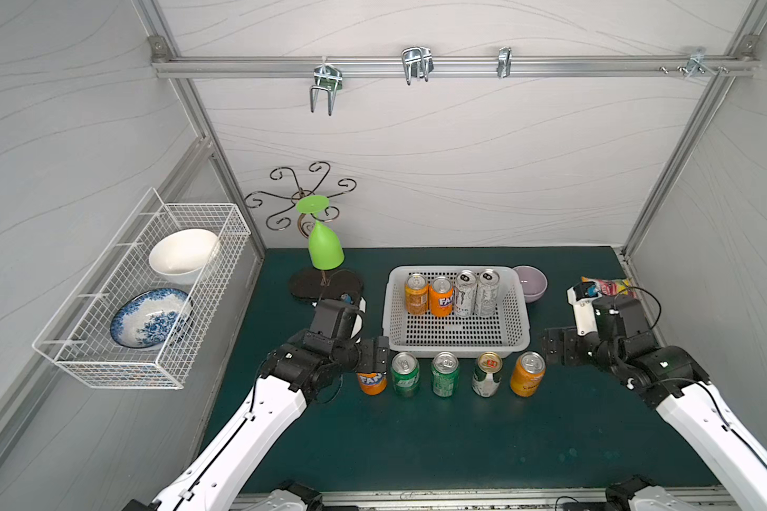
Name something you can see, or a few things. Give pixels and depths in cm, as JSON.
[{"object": "orange yellow drink can", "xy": [529, 368], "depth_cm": 86.5}, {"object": "green gold-top can", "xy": [486, 381], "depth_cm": 86.3}, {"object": "green can by Fanta", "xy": [446, 364], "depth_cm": 86.3}, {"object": "green soda can", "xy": [405, 365], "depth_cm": 85.7}, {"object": "green plastic wine glass", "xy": [326, 249], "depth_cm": 93.8}, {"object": "black metal cup stand", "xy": [342, 285], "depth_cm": 113.3}]
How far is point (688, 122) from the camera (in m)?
0.960
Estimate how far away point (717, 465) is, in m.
0.461
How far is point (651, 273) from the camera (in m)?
1.198
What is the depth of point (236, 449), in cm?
44.5
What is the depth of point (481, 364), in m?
0.865
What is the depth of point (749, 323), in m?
0.813
